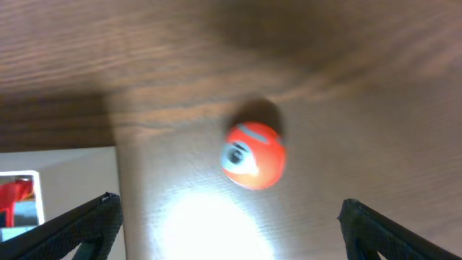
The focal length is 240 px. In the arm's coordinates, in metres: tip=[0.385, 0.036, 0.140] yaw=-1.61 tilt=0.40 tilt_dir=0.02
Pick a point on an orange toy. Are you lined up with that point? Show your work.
Orange toy: pixel (254, 152)
Spot straight below the gripper: (232, 167)
Gap right in the picture ≈ 0.017 m
Gap up in the picture ≈ 0.014 m
Picture right, in the arm's axes = (cos(yaw), sin(yaw)) = (cos(-1.61), sin(-1.61)) = (-0.039, -0.999)
Picture up, in the arm's axes = (-sin(yaw), cos(yaw)) = (0.999, -0.039)
Move = gap right × picture right + gap up × picture up = 0.017 × (-0.039, -0.999) + 0.014 × (0.999, -0.039) = (0.013, -0.018) m
New position = tip + move = (0.385, 0.036) + (0.013, -0.018) = (0.398, 0.018) m
Length of the move = √(0.013² + (-0.018)²) = 0.022 m
Lined up (within 0.02 m)? 0.022 ≥ 0.02, so no
